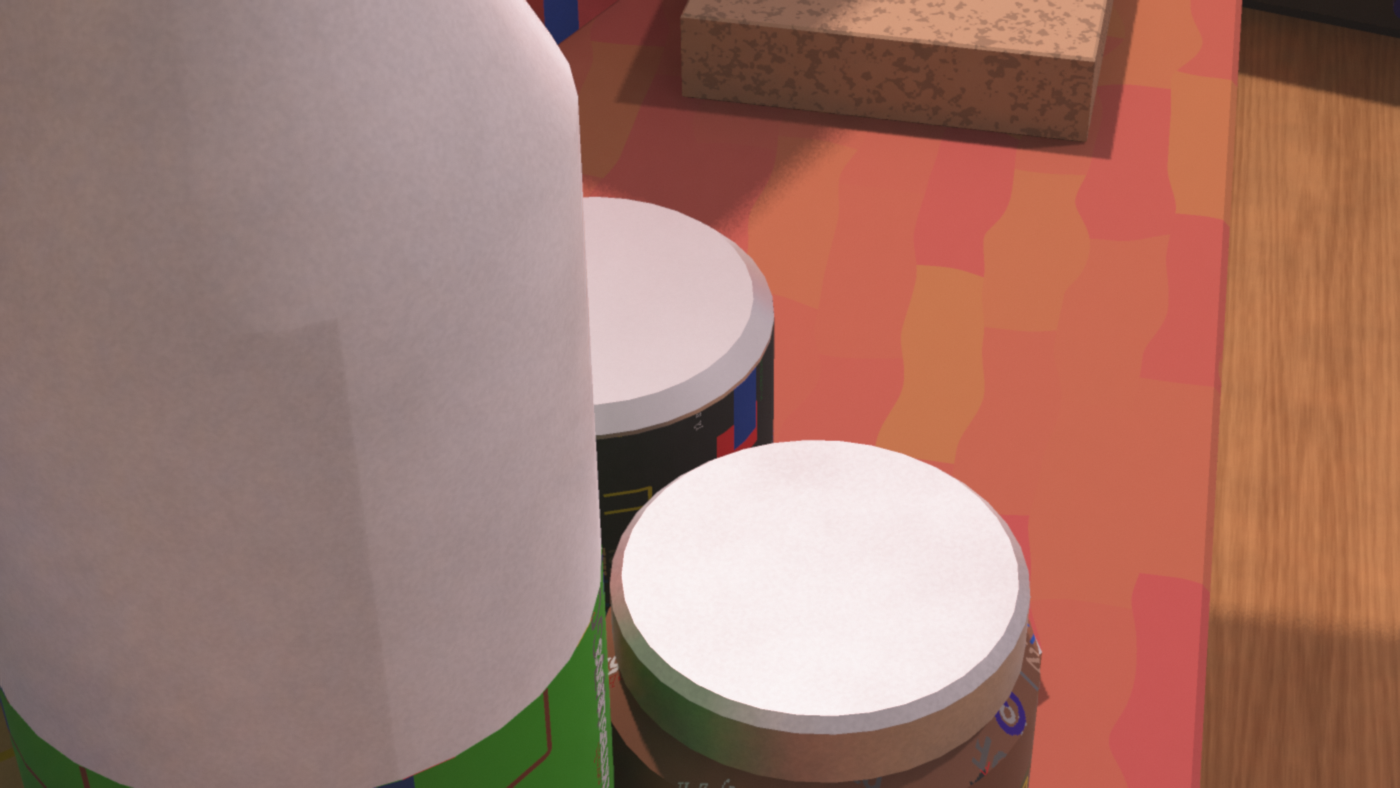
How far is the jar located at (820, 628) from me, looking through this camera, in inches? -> It's about 15.5 in away.
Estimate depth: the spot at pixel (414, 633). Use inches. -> 12.3 in or so.
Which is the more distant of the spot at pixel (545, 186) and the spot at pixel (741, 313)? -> The spot at pixel (741, 313), by depth.
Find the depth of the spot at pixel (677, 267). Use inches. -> 19.2 in from the camera.
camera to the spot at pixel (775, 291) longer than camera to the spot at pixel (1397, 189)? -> no
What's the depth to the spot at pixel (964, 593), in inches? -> Roughly 15.8 in from the viewpoint.
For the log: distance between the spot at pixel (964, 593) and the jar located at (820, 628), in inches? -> Best guess: 1.0 in.
